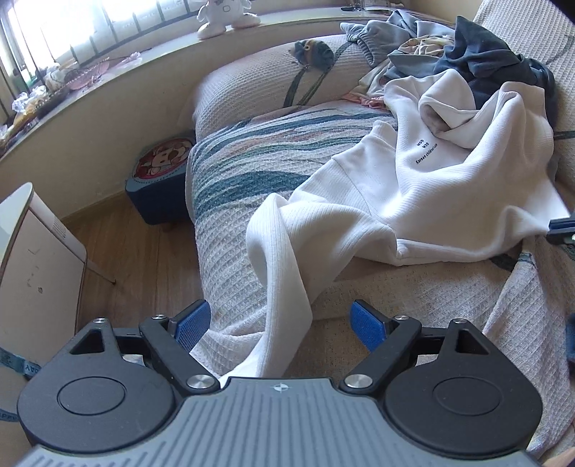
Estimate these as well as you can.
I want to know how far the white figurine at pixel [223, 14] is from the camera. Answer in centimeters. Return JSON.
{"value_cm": 56.2}
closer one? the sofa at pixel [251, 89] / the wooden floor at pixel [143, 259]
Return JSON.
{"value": "sofa"}
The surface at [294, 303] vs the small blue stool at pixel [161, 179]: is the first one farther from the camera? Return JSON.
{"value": false}
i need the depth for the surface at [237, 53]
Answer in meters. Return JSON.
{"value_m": 0.647}
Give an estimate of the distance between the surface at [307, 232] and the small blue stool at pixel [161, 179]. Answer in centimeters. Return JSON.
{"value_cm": 61.3}
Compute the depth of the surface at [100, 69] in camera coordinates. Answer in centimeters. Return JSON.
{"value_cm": 74.7}
